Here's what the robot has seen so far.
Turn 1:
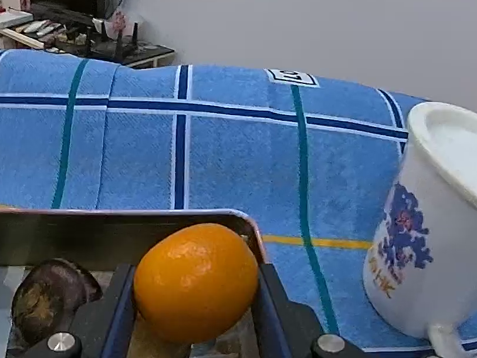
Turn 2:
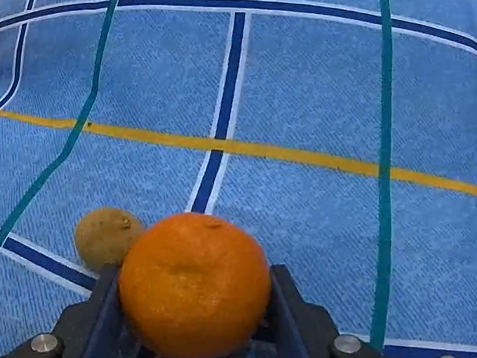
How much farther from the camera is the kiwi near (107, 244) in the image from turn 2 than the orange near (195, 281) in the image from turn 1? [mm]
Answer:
25 millimeters
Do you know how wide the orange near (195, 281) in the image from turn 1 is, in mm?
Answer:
39 millimeters
